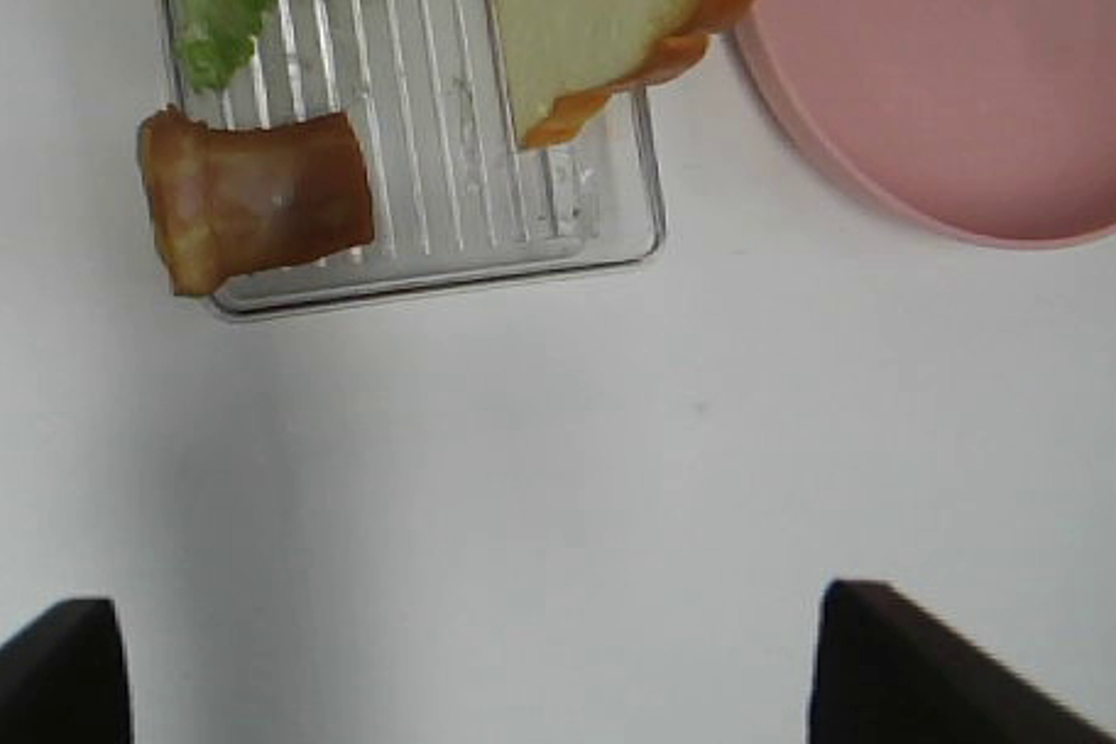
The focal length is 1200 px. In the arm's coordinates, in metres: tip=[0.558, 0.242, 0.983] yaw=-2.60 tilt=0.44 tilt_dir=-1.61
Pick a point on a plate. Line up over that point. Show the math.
Plate: at (997, 30)
Going straight down, the gripper lands at: (239, 460)
Error right in the picture: about 0.260 m
Error up in the picture: about 0.149 m
Picture right, in the arm's axes = (cos(yaw), sin(yaw)) = (cos(-2.60), sin(-2.60)) = (-0.857, -0.516)
Picture up, in the arm's axes = (-sin(yaw), cos(yaw)) = (0.516, -0.857)
Move = error right * picture right + error up * picture up = 0.260 * (-0.857, -0.516) + 0.149 * (0.516, -0.857) = (-0.146, -0.262) m
Target = tip + move = (0.558, 0.242) + (-0.146, -0.262) = (0.412, -0.020) m
Distance to move = sqrt((-0.146)^2 + (-0.262)^2) = 0.300 m
Lined up before the move (within 0.02 m)? 0.300 >= 0.02, so no
